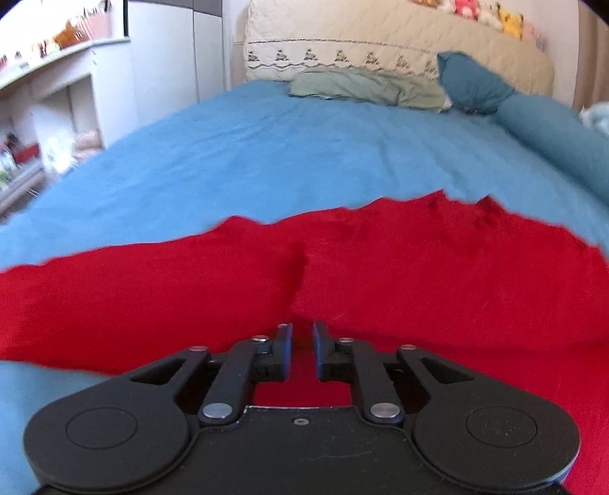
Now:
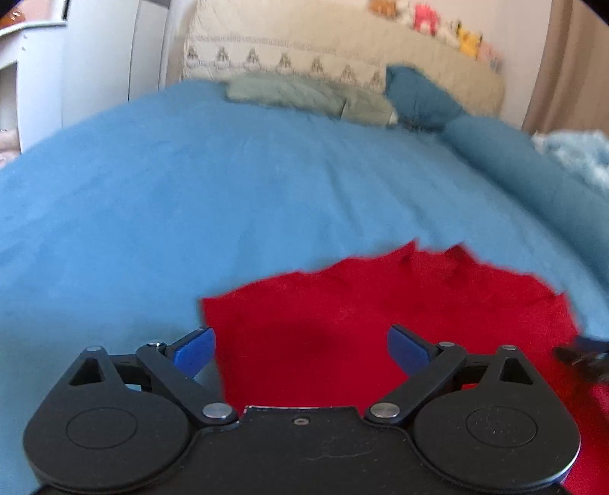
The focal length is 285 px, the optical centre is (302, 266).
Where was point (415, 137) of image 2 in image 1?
[469, 119]
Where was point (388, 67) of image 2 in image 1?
[439, 54]
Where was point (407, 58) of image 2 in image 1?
[455, 44]
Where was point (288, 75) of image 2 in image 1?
[345, 68]
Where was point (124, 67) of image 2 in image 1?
[190, 73]
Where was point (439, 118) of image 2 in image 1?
[492, 101]
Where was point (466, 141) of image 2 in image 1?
[516, 120]
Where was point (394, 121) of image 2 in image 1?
[448, 106]
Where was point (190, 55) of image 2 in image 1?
[251, 58]
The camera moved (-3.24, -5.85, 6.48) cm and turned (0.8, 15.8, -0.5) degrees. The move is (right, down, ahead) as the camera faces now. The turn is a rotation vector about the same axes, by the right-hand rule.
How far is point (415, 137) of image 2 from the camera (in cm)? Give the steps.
In image 1: (469, 119)
Lens distortion: too large to triangulate
Depth by eye ~ 88.5 cm
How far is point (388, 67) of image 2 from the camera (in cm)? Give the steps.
In image 1: (439, 54)
Lens distortion: too large to triangulate
Depth by eye ~ 107.8 cm
